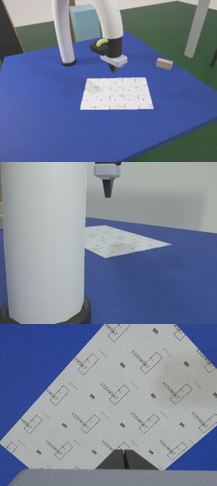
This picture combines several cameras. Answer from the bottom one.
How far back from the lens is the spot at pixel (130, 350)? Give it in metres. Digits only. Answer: 0.218
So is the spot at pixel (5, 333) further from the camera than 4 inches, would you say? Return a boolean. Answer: True
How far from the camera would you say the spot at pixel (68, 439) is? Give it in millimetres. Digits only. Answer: 245
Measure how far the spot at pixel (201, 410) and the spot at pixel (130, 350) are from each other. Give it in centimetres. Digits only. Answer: 13.1
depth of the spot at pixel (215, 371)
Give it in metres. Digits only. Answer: 0.219
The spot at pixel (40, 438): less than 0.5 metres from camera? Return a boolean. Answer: True
